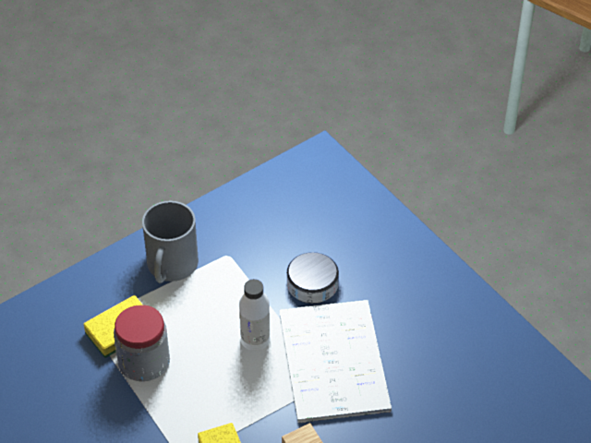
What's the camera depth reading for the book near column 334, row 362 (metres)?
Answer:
about 2.25 m
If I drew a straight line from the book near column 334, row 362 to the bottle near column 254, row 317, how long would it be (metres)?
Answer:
about 0.15 m
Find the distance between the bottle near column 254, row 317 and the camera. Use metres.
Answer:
about 2.21 m
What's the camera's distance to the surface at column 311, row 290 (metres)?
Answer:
about 2.32 m
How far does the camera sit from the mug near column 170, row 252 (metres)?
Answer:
about 2.32 m
